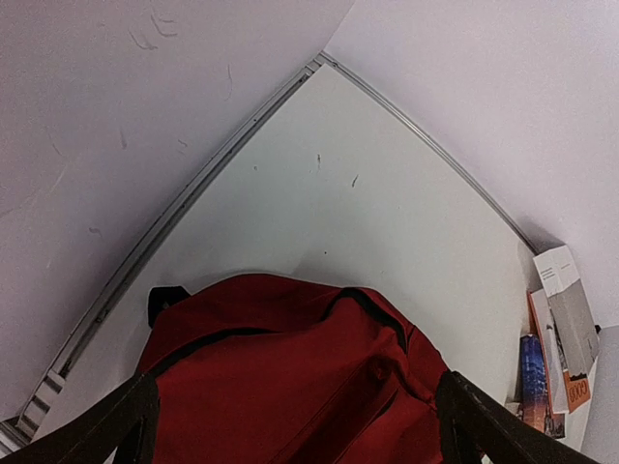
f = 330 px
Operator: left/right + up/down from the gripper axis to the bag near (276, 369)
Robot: left 23 mm and down 141 mm
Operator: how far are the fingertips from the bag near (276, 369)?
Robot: roughly 190 mm
